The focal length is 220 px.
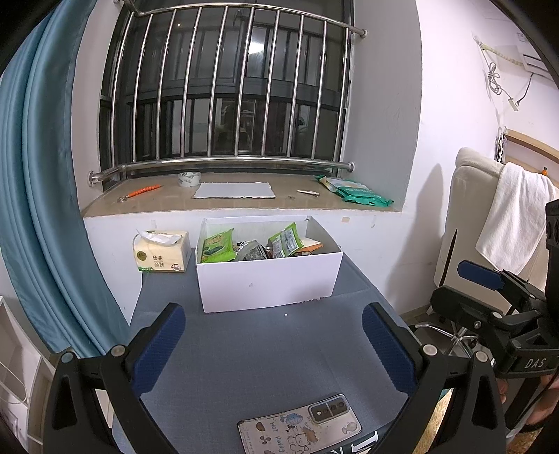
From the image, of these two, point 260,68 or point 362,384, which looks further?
point 260,68

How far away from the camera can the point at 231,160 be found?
3.036 feet

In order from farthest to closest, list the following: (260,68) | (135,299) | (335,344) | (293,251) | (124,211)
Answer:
(260,68) > (135,299) > (124,211) > (293,251) > (335,344)

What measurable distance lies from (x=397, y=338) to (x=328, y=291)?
1.319ft

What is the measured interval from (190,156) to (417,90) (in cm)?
102.3

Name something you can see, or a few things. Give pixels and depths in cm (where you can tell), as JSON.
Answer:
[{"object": "tissue pack", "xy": [161, 251], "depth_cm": 46.1}, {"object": "cartoon case", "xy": [300, 424], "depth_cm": 21.1}, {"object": "towel", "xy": [514, 216]}, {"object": "green packet", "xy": [353, 192], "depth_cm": 78.5}, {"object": "white box", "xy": [269, 283], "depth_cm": 39.9}, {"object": "windowsill", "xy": [241, 200], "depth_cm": 65.7}]

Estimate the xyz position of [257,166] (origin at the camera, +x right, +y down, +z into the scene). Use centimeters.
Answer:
(-9.7, -40.8, 110.8)

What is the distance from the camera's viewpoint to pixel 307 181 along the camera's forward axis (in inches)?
39.63

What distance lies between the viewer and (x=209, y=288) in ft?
1.22

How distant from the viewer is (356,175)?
1042 millimetres

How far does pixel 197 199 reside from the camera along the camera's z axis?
0.65 meters

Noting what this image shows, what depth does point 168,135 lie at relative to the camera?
833 millimetres

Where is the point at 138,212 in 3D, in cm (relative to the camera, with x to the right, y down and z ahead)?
(-39.5, -8.4, 52.7)

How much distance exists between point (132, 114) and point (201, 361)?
1.04 m

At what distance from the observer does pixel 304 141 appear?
100.2 cm

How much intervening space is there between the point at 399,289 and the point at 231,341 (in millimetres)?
1002

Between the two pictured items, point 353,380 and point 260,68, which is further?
point 260,68

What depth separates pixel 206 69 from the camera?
0.72 metres
